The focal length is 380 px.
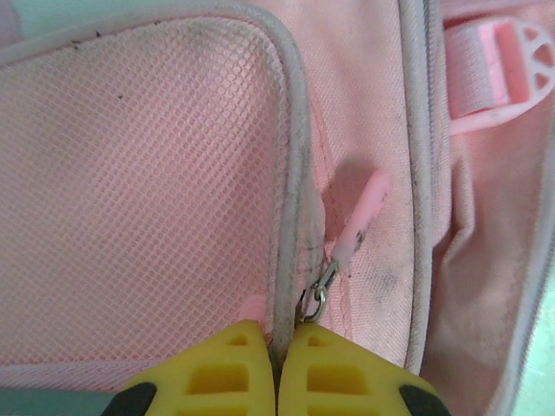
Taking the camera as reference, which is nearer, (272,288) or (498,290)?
(272,288)

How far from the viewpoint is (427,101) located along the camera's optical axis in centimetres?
11.0

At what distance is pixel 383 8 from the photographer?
10.6 centimetres

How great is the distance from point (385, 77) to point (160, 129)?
64mm

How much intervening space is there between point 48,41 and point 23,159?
0.109ft

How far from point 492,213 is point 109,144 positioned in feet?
0.392

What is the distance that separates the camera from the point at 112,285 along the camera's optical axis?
0.101 meters

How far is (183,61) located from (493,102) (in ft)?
0.304

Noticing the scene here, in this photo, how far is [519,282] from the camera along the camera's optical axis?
0.111 meters

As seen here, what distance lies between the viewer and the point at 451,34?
0.119 metres

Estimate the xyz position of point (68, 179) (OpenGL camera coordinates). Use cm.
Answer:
(-5.7, 0.8, -10.1)

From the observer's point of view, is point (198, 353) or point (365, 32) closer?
point (198, 353)

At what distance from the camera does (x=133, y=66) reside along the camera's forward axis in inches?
3.85

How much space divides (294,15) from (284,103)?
42 millimetres

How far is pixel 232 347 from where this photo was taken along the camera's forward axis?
7.7 cm

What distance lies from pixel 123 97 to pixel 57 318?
0.210ft

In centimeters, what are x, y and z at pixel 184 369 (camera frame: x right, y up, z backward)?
(-1.7, -3.0, -6.9)

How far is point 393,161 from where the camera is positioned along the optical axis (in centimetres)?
11.3

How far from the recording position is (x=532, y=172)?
0.119m

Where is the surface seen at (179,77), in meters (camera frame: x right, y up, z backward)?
(-0.025, 0.033, -0.095)
